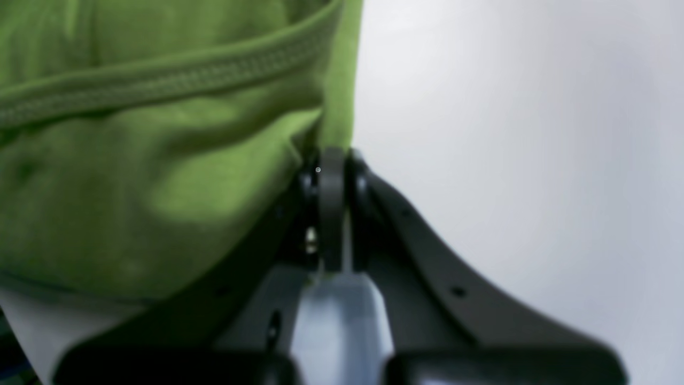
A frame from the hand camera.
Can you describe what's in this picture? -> Your dark gripper fingers are at a piece of green fabric with a stitched seam, which lies on a plain pale surface.
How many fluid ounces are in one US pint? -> 16 fluid ounces
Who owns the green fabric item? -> Can't tell from the photo.
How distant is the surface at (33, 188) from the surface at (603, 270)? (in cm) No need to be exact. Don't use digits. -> twenty-three centimetres
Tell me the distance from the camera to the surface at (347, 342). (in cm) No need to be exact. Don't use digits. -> twelve centimetres
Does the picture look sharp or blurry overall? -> Blurry
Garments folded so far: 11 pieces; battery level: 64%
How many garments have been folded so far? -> So far, 11 pieces have been folded.
